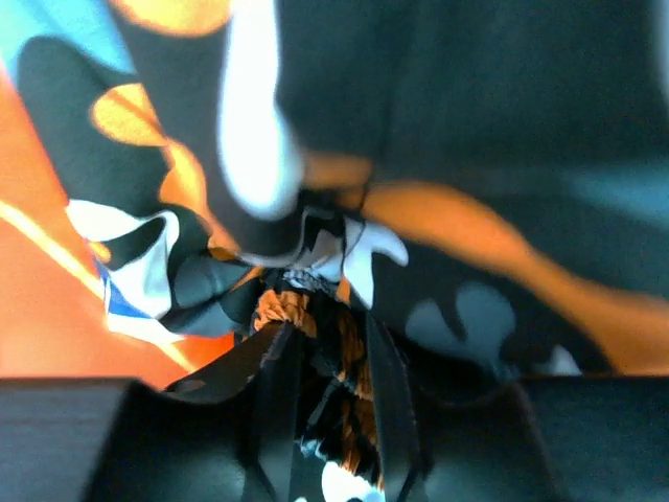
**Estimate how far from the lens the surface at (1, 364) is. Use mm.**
~111 mm

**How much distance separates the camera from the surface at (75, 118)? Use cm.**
~8.5 cm

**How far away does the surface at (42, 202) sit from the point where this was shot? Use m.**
~0.130 m

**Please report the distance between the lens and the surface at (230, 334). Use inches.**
~5.5 in

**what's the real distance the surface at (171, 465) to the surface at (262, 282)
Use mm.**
~91 mm

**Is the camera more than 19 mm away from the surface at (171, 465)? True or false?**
True

